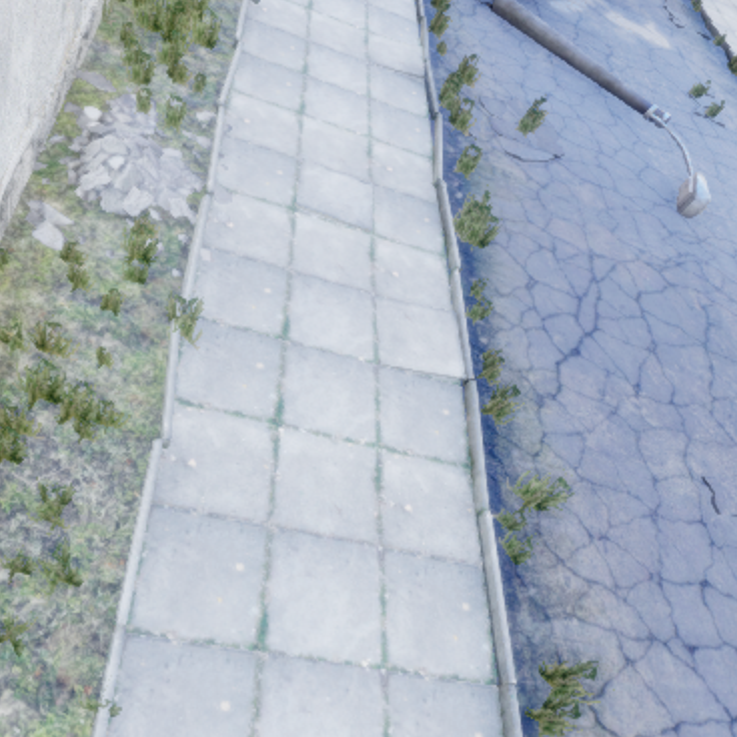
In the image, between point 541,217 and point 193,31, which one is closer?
point 193,31

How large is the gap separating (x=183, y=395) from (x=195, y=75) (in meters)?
5.01

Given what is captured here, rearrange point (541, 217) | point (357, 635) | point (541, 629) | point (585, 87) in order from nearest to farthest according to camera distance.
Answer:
point (357, 635) → point (541, 629) → point (541, 217) → point (585, 87)

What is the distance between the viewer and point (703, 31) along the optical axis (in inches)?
725

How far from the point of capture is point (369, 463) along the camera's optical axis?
5.95 m

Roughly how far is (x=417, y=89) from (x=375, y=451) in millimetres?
6879

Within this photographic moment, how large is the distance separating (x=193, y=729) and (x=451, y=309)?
5270 millimetres

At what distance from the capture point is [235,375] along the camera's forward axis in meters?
5.88

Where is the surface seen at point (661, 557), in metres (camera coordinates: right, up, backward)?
(2.90, -1.94, -6.84)

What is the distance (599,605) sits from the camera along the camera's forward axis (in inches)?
242

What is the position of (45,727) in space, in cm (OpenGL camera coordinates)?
(-204, -227, -367)

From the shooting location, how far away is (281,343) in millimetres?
6346

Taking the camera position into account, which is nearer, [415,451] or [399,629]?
[399,629]

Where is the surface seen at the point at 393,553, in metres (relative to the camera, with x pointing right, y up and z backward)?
(0.18, -1.60, -5.51)

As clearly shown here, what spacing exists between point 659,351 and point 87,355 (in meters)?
7.21

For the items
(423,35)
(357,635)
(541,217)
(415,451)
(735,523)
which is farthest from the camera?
(423,35)

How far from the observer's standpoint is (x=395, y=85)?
10354mm

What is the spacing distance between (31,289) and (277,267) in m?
2.54

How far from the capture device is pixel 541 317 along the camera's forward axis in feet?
27.5

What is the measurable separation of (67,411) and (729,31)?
21.3 m

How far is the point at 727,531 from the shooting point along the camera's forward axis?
7492mm

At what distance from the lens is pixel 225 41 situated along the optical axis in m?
9.14

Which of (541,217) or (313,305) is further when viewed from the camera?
(541,217)
